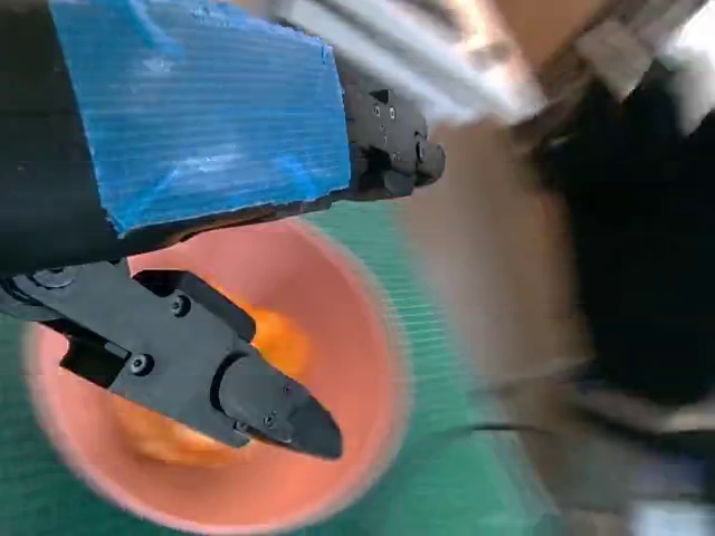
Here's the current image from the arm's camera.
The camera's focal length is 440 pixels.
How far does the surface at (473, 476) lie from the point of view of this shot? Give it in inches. That's 15.9 inches.
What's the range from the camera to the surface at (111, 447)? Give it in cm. It's roughly 19.0 centimetres from the lens.
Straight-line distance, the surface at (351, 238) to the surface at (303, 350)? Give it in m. 0.221 metres
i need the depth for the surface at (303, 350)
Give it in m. 0.319 metres.
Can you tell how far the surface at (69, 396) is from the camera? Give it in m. Roughly 0.188 metres.
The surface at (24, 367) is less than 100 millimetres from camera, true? No.
